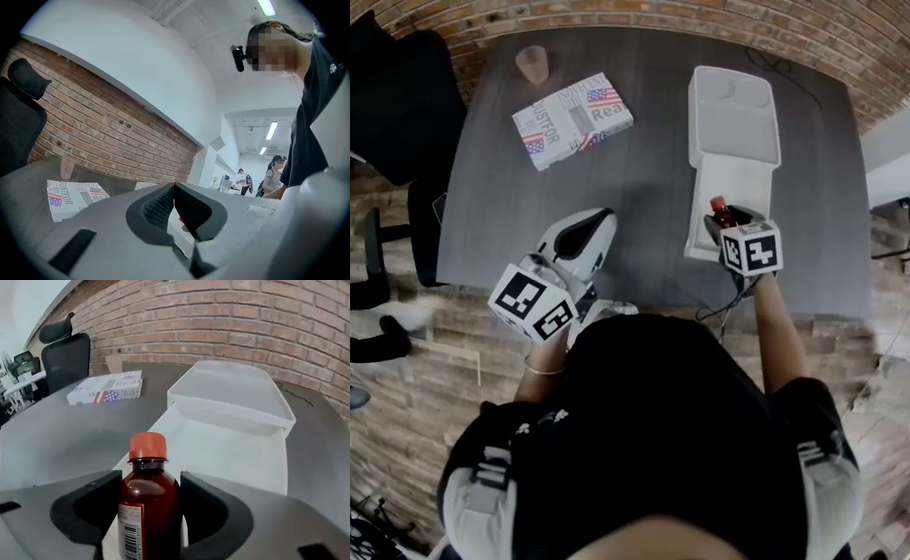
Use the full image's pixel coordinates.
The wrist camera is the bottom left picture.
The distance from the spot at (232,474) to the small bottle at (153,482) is 12.8 cm.
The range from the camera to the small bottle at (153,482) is 7.7 cm.
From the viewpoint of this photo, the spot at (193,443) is 21.0 cm away.
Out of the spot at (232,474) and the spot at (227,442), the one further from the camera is the spot at (227,442).
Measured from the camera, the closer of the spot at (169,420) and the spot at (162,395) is the spot at (169,420).
